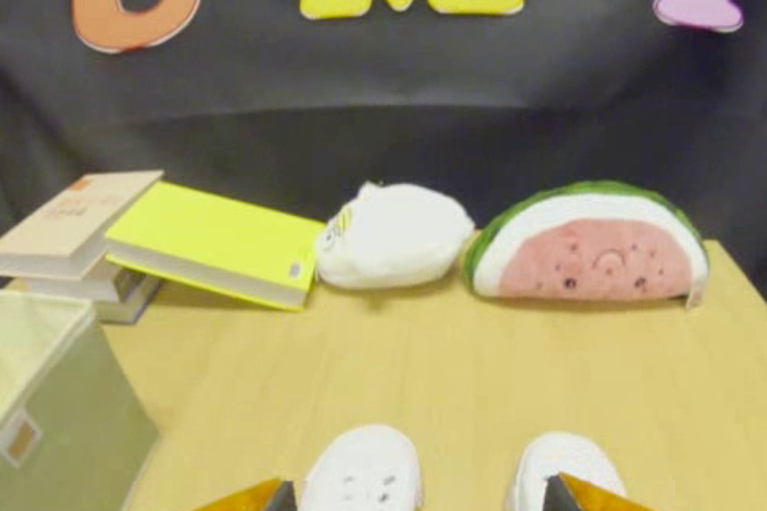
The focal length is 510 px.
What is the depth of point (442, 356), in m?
0.519
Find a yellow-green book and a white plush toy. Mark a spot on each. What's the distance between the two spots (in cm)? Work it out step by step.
Yellow-green book: pixel (197, 238), depth ≈ 58.0 cm
White plush toy: pixel (388, 246), depth ≈ 58.0 cm
Gap in the image plane ≈ 23.6 cm
Depth gap = 58.0 - 58.0 = 0.0 cm
Total distance = √(gap in the image plane² + depth gap²) = √(23.6² + 0.0²) = 23.6 cm
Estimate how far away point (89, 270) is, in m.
0.517
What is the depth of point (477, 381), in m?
0.481
